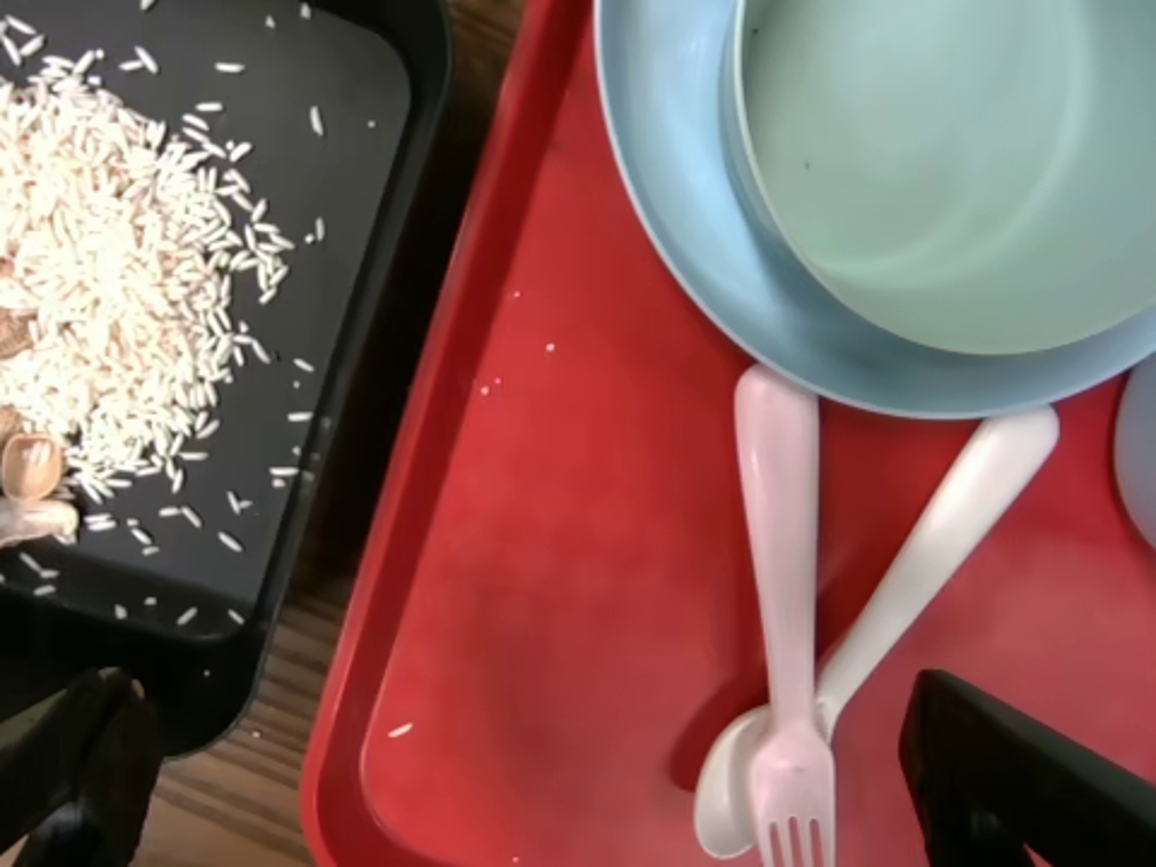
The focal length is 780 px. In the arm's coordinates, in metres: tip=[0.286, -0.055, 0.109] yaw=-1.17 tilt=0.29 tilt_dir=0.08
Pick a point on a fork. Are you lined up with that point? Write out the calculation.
Fork: at (783, 555)
Spot straight below the gripper: (487, 481)
Error right in the picture ≈ 0.080 m
Error up in the picture ≈ -0.019 m
Picture right, in the arm's axes = (cos(yaw), sin(yaw)) = (cos(-1.17), sin(-1.17)) = (0.390, -0.921)
Picture up, in the arm's axes = (-sin(yaw), cos(yaw)) = (0.921, 0.390)
Move = error right × picture right + error up × picture up = 0.080 × (0.390, -0.921) + (-0.019) × (0.921, 0.390) = (0.014, -0.081) m
Target = tip + move = (0.286, -0.055) + (0.014, -0.081) = (0.300, -0.136) m
Distance to move = √(0.014² + (-0.081)²) = 0.082 m
Lined up (within 0.02 m)? 0.082 ≥ 0.02, so no
